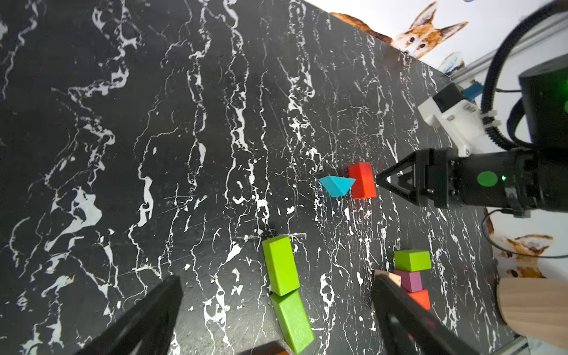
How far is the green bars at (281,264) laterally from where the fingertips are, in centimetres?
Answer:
0.5 centimeters right
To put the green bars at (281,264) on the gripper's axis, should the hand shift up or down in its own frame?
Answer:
down
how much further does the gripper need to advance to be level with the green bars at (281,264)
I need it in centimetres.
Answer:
10.9 centimeters
